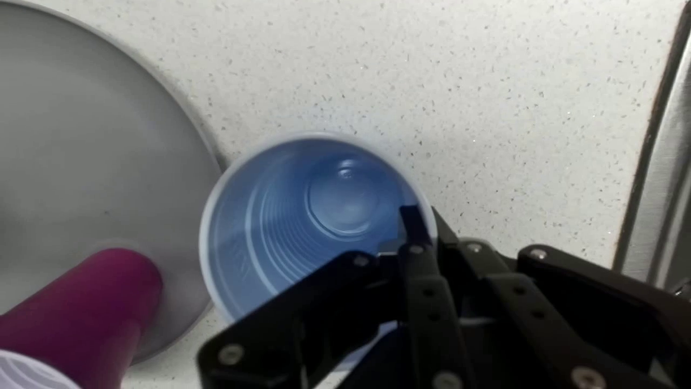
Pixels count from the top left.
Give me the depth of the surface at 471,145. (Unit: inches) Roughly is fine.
11 inches
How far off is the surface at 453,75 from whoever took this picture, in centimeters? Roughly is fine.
25 centimeters
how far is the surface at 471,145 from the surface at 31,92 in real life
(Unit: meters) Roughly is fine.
0.29 meters
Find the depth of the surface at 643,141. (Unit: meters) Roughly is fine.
0.27 meters
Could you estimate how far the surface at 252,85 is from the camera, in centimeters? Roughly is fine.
25 centimeters
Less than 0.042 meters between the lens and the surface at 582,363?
No
